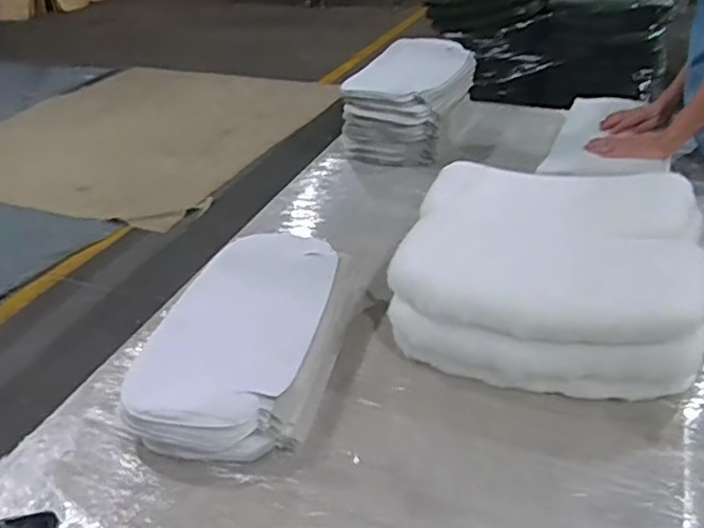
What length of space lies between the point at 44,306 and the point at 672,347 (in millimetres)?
2268

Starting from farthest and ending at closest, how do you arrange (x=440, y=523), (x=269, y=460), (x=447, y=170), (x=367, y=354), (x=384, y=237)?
(x=384, y=237) → (x=447, y=170) → (x=367, y=354) → (x=269, y=460) → (x=440, y=523)

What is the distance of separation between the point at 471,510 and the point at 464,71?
51.32 inches

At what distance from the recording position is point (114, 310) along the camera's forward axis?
2566 mm

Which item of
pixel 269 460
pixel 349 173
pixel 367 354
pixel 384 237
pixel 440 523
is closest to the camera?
pixel 440 523

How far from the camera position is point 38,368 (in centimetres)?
229.7

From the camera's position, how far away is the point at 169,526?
84.2cm

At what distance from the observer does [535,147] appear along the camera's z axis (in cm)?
182.9

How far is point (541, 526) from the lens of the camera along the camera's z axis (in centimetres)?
76.3

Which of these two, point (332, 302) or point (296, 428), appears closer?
point (296, 428)

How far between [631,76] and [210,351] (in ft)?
6.90

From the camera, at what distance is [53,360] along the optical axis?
2.34 m

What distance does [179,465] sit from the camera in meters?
0.92

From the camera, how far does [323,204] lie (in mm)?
1588

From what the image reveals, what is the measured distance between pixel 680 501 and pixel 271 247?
79.4cm

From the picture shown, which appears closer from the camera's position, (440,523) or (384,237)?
(440,523)

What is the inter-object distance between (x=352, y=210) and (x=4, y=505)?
3.004 feet

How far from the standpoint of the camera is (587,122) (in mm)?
1703

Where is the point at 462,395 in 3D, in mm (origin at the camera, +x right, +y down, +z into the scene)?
(165, 197, 967)

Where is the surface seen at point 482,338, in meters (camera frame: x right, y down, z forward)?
(0.191, 0.110, 0.947)

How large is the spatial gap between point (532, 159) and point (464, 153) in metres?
0.23

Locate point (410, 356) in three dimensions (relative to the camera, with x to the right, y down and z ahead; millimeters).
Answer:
(95, 150, 1049)

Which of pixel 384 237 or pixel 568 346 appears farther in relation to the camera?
pixel 384 237
